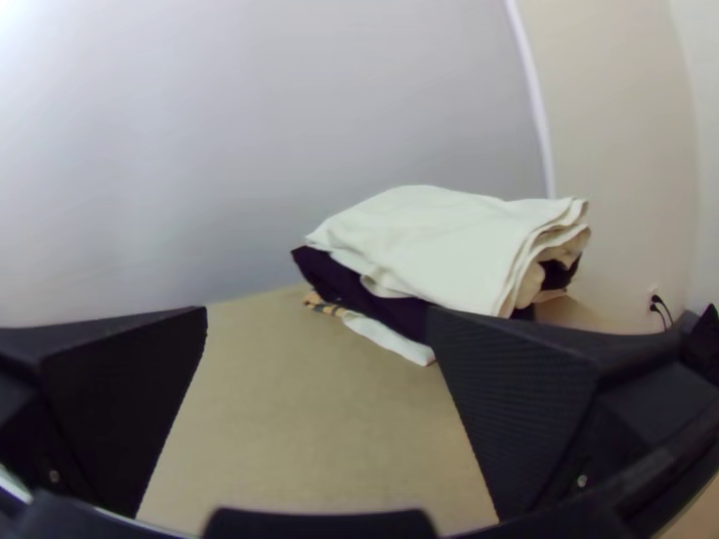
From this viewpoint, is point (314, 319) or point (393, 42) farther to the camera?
point (393, 42)

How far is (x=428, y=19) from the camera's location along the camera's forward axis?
534mm

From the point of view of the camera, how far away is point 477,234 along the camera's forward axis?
27.5 centimetres

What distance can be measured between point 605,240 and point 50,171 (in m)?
1.21

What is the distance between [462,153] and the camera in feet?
2.09

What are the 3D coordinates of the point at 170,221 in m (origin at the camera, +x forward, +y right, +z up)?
(0.582, -0.361, 0.086)

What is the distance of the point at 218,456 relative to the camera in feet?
0.78

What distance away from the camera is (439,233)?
1.040ft

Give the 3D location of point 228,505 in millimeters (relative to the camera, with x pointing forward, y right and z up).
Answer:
(189, -86, -173)

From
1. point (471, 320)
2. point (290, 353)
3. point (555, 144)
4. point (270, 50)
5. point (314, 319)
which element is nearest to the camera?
point (471, 320)

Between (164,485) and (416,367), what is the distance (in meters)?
0.24

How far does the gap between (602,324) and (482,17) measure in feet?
2.11

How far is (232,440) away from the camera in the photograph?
25.5 cm

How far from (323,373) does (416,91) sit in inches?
20.70

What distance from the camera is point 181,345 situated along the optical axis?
8.0 cm

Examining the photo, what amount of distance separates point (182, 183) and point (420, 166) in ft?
1.49

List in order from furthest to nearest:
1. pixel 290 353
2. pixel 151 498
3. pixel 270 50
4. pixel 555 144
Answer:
pixel 555 144 → pixel 270 50 → pixel 290 353 → pixel 151 498

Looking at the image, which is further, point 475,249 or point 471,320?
point 475,249

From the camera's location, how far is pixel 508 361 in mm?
68

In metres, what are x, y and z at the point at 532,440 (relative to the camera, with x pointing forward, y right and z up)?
(0.059, 0.037, -0.036)

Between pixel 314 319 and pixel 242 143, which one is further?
pixel 242 143

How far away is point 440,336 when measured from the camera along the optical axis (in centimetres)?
10.1

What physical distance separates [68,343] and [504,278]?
0.774 feet
